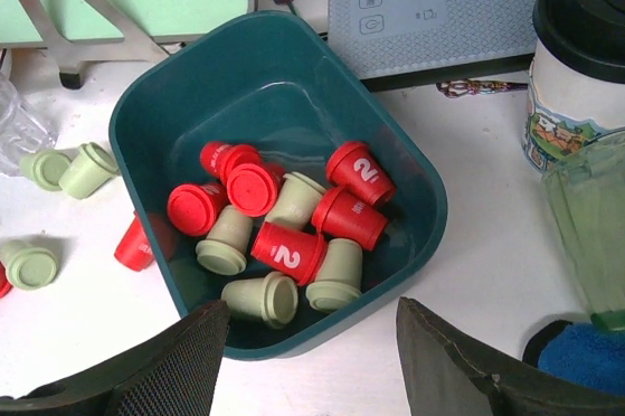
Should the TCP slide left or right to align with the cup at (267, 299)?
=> left
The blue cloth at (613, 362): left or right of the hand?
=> right
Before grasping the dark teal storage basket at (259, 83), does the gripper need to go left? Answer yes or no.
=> yes
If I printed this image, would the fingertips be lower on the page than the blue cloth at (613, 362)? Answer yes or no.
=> no
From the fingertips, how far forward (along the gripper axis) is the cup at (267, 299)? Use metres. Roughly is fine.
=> 0.07 metres
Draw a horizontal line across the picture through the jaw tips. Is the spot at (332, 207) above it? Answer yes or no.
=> yes
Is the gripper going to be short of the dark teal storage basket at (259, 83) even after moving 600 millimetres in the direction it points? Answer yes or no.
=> no
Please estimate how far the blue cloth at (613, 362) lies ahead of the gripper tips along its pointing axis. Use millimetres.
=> 26 millimetres
